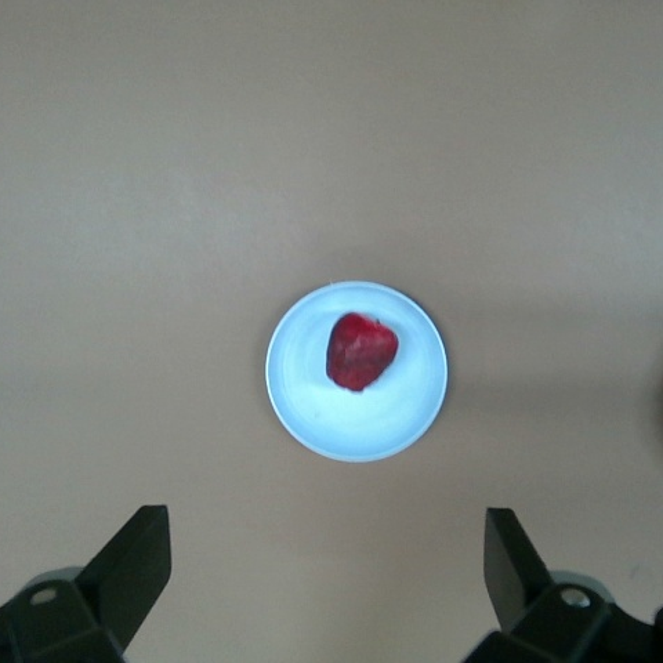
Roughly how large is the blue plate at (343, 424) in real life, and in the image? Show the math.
Physical size ~ 19.9 cm
Edges: (267, 371), (446, 371)
Size in the image = 446 - 267 = 179 px
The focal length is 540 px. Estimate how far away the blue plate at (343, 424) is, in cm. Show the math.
Distance = focal length * physical size / size in the image = 540 * 19.9 / 179 = 60.0 cm
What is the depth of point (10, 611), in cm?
10.0
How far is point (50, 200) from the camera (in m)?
0.590
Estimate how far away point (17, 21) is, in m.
0.565
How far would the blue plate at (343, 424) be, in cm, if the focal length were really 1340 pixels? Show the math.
Distance = focal length * physical size / size in the image = 1340 * 19.9 / 179 = 149.0 cm
